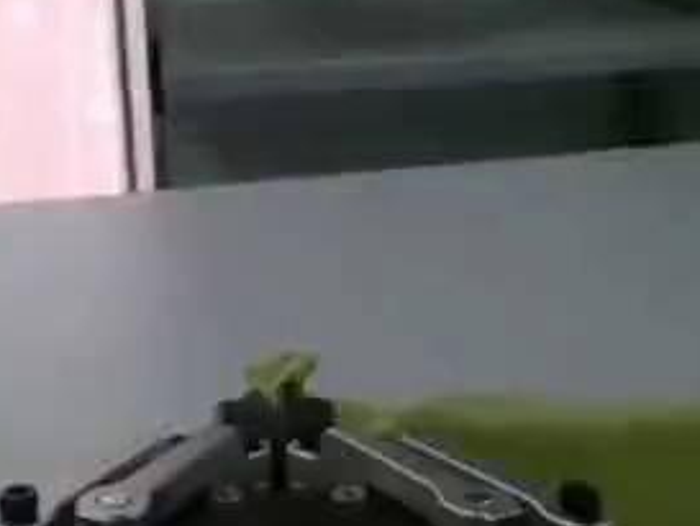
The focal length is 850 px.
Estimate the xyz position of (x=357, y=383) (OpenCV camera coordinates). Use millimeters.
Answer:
(2, 50, 363)

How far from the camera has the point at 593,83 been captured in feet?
5.355

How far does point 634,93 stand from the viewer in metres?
1.663

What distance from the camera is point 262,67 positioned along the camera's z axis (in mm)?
1058

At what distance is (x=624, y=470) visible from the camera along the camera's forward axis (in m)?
0.303

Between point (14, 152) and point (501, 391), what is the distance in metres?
1.454

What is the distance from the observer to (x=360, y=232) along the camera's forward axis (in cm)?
50.1

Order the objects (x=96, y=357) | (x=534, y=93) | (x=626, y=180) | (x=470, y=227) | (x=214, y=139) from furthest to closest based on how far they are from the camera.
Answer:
(x=534, y=93) → (x=214, y=139) → (x=626, y=180) → (x=470, y=227) → (x=96, y=357)

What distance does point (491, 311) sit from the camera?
1.393 ft

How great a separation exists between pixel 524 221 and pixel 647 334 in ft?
0.414

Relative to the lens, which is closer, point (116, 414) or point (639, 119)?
point (116, 414)

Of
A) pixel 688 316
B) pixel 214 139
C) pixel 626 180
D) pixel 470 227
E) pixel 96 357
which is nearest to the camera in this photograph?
pixel 96 357

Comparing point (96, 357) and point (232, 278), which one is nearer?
point (96, 357)

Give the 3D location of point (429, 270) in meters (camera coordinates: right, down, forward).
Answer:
(0.040, 0.003, 0.461)

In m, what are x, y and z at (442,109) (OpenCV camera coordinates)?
(0.161, -0.280, 1.558)

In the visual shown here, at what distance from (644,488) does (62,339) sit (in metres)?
0.244

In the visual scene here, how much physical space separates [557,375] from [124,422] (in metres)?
0.182

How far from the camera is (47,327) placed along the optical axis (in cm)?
38.9

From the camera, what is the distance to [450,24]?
128.1 cm

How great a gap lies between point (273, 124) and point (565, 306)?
1.100 metres

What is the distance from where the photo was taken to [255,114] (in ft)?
4.760

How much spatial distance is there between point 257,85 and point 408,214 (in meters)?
0.587

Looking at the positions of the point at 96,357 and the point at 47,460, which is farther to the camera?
the point at 96,357
